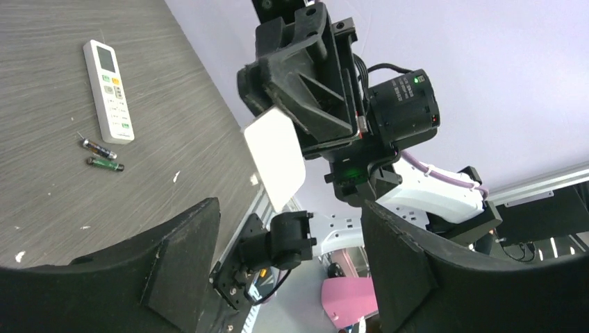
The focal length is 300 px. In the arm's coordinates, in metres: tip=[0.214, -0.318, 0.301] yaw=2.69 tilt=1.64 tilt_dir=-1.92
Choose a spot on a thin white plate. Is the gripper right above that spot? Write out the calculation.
Thin white plate: at (271, 134)
Where the gripper would land: (2, 322)
Gap right in the image ≈ -0.025 m, after correcting for the viewing angle (in raw pixels, the point is right of the landing spot)
Gap up in the image ≈ 0.024 m
Image right, in the arm's axes = (cos(yaw), sin(yaw)) = (cos(2.69), sin(2.69)) = (-0.900, 0.436)
Image up, in the arm's axes = (-sin(yaw), cos(yaw)) = (-0.436, -0.900)
Move = gap right × image right + gap up × image up = -0.025 × (-0.900, 0.436) + 0.024 × (-0.436, -0.900) = (0.012, -0.033) m
Target = tip + move = (0.214, -0.318) + (0.012, -0.033) = (0.226, -0.351) m
Length of the move = √(0.012² + (-0.033)²) = 0.035 m
Lined up (within 0.02 m)? 0.035 ≥ 0.02, so no
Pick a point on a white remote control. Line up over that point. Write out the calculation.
White remote control: at (109, 100)
Where the gripper would land: (2, 322)
Gap right in the image ≈ -0.054 m, after correcting for the viewing angle (in raw pixels, the point is right of the landing spot)
Gap up in the image ≈ 0.261 m
Image right, in the arm's axes = (cos(yaw), sin(yaw)) = (cos(2.69), sin(2.69)) = (-0.900, 0.436)
Image up, in the arm's axes = (-sin(yaw), cos(yaw)) = (-0.436, -0.900)
Move = gap right × image right + gap up × image up = -0.054 × (-0.900, 0.436) + 0.261 × (-0.436, -0.900) = (-0.065, -0.258) m
Target = tip + move = (0.214, -0.318) + (-0.065, -0.258) = (0.149, -0.576) m
Length of the move = √((-0.065)² + (-0.258)²) = 0.266 m
Already lined up (within 0.02 m)? 0.266 ≥ 0.02, so no
